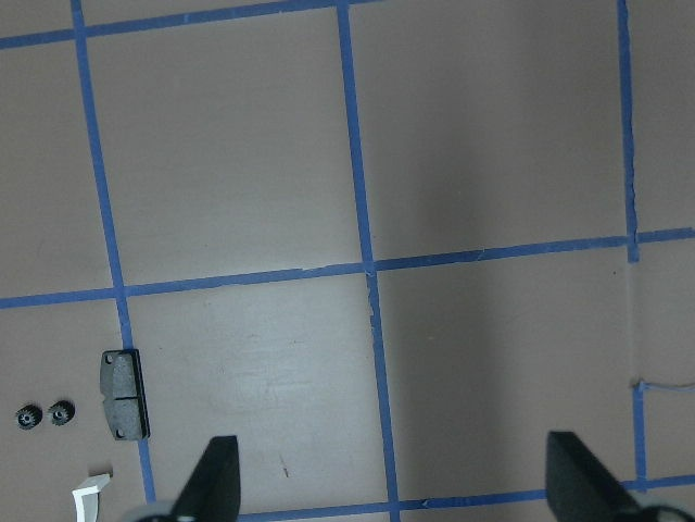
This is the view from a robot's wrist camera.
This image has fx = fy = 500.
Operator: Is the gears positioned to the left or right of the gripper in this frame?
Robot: Left
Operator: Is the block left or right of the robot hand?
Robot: Left
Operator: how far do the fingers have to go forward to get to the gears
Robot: 31.2 cm
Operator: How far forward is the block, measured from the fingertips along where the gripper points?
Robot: 31.0 cm
